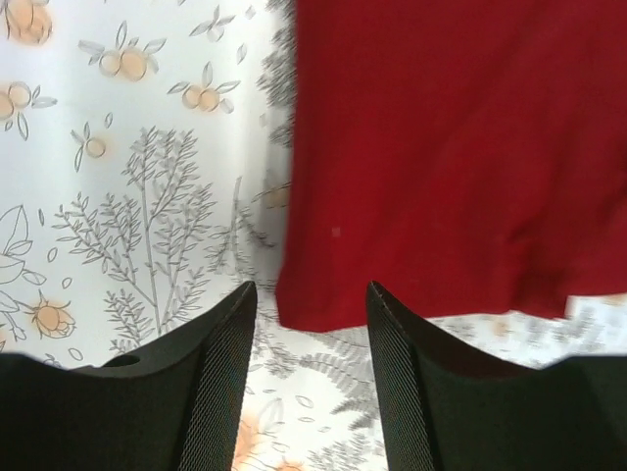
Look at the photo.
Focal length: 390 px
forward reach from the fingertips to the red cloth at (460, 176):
8.6 centimetres
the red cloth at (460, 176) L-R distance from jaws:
Right: 8.4 centimetres
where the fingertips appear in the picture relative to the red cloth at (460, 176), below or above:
Below
